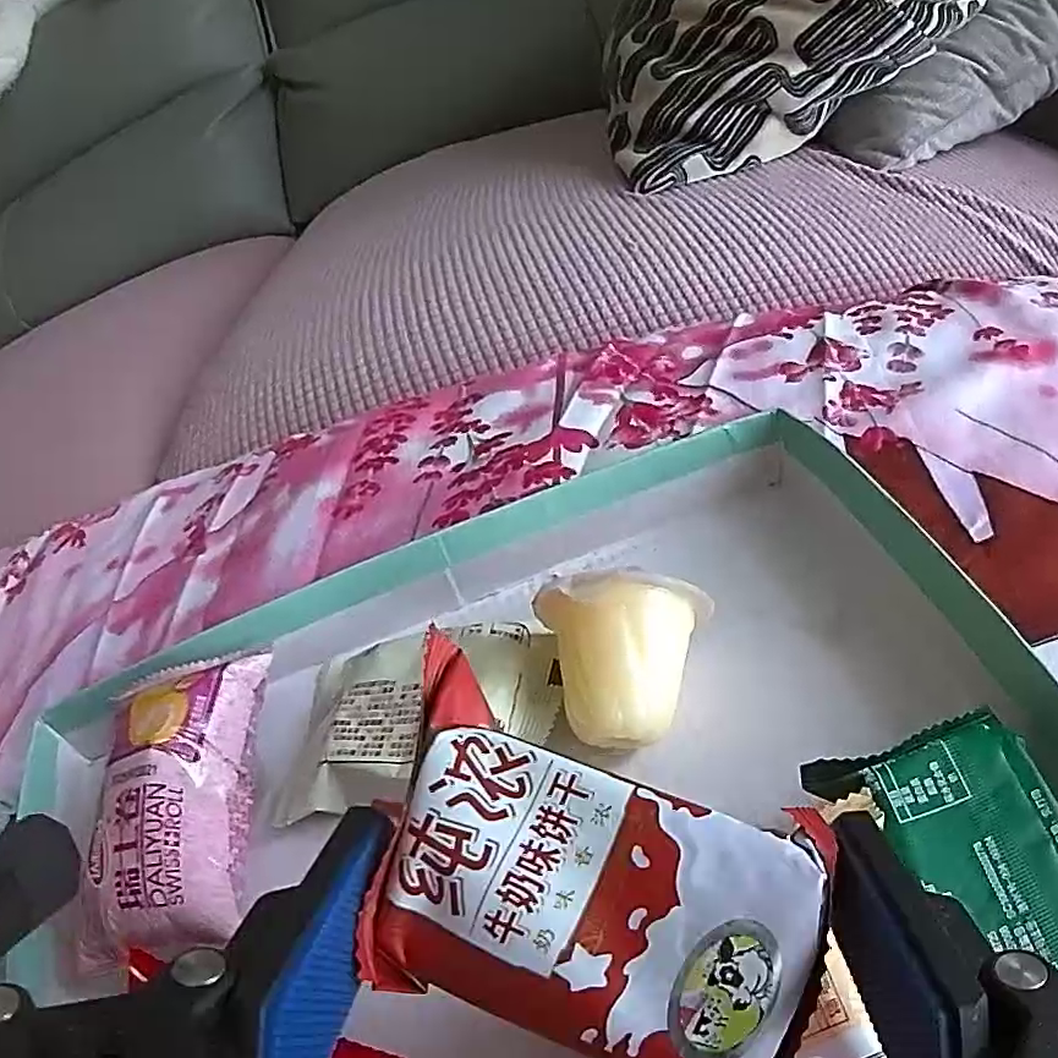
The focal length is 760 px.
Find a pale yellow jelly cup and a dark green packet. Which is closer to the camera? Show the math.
Pale yellow jelly cup: at (624, 630), depth ≈ 18.6 cm
Dark green packet: at (970, 817), depth ≈ 14.3 cm
Depths: 14.3 < 18.6
Closer to the camera: dark green packet
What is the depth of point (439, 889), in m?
0.10
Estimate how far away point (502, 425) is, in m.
0.31
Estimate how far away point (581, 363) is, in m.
0.34
